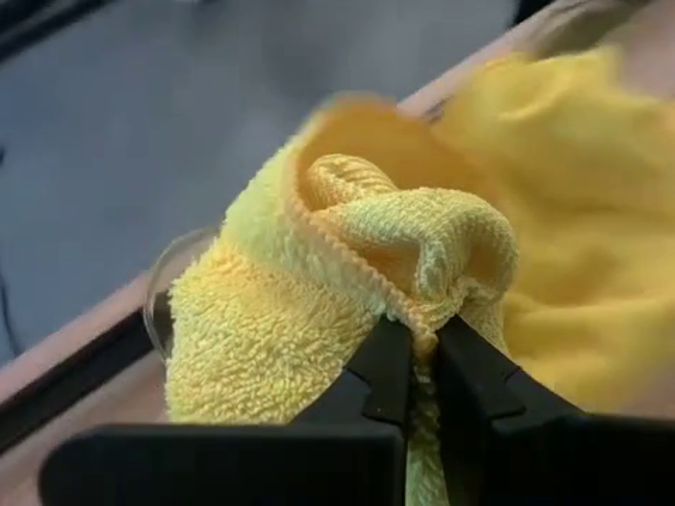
Does the surface at 584,72 appear closer to the camera than the surface at 592,394 in this picture?
[A] No [B] Yes

[A] No

Compute the depth of the surface at 644,205 in camera coordinates.
[A] 35.8 cm [B] 16.8 cm [C] 3.7 cm [D] 7.9 cm

[B] 16.8 cm

From the camera, how far is the surface at 110,155?
[A] 284.4 cm [B] 132.6 cm [C] 1308.5 cm [D] 610.0 cm

[B] 132.6 cm

What's the distance to the surface at 186,110 from the camera position?
[A] 203.0 cm [B] 134.0 cm [C] 88.5 cm [D] 307.4 cm

[B] 134.0 cm

please estimate depth for the surface at 265,128
[A] 59.7 cm [B] 129.7 cm

[B] 129.7 cm

